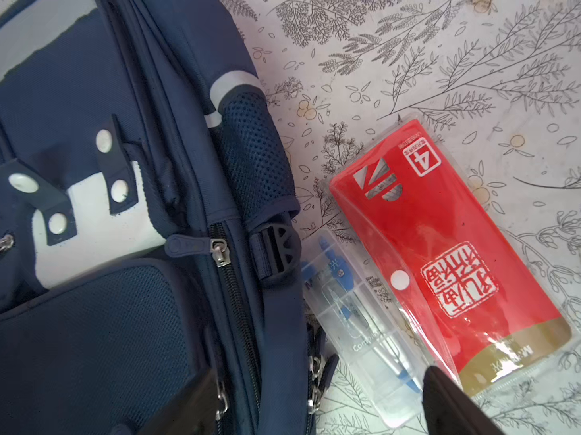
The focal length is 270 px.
Q1. Which direction, right or left, takes the gripper farther from the side zips?
A1. Right

Q2. Would the fingers be to the left of the red packet in this picture? Answer yes or no.
A2. Yes

Q3. The gripper should line up with the side zips. Does that mean moving down or up in the image?
A3. Up

